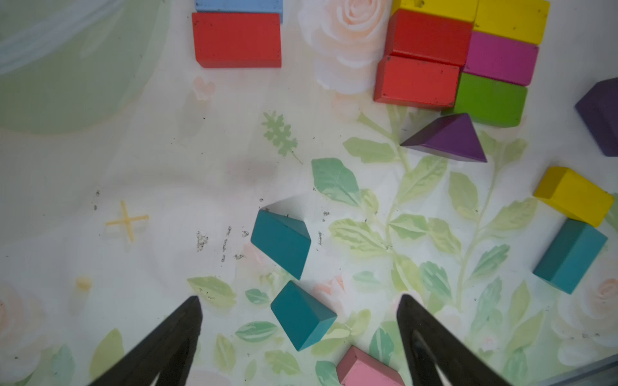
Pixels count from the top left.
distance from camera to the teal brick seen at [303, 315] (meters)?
0.181m
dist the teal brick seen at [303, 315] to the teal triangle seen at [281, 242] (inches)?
2.6in
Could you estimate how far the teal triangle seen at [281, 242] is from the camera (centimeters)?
16.5cm
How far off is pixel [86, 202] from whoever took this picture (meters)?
0.171m
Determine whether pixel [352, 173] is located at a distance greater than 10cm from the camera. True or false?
true
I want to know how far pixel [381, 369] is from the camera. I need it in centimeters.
20.4cm
